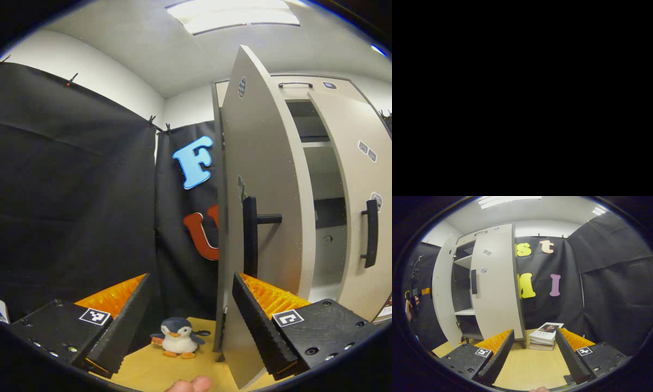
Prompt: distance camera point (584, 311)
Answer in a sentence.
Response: Seen from the camera, point (584, 311) lies at a depth of 88.4 cm.

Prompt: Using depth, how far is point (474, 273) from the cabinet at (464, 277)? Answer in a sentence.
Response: The vector from point (474, 273) to the cabinet at (464, 277) has a length of 34.3 cm.

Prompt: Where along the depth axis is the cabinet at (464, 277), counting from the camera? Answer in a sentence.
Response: The cabinet at (464, 277) has a depth from the camera of 65.4 cm.

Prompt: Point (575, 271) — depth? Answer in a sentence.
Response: From the look of it, point (575, 271) is 90.4 cm from the camera.

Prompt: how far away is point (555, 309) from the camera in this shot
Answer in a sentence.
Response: From the lens, point (555, 309) is about 98.0 cm away.

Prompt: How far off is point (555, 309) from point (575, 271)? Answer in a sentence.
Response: The distance from point (575, 271) to point (555, 309) is 59.4 cm.

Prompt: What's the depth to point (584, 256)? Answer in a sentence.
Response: Seen from the camera, point (584, 256) lies at a depth of 72.5 cm.

